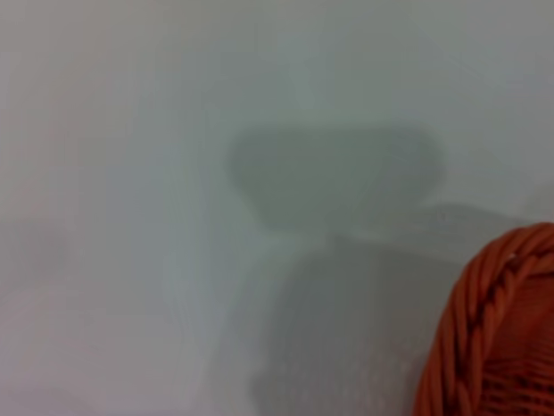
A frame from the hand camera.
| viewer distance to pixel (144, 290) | 9.6 inches |
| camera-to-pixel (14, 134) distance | 10.7 inches |
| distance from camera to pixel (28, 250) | 10.0 inches |
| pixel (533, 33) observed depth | 10.7 inches |
